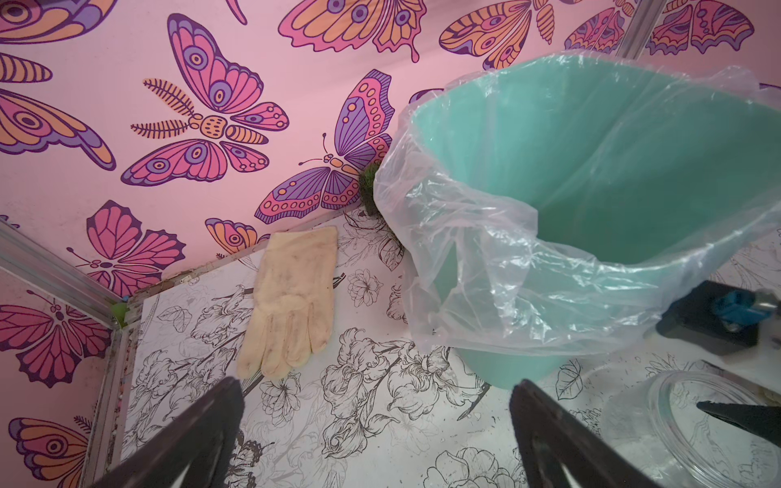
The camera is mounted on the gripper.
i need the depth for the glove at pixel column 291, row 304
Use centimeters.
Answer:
42.9 cm
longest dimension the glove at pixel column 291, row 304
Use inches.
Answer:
9.6 in
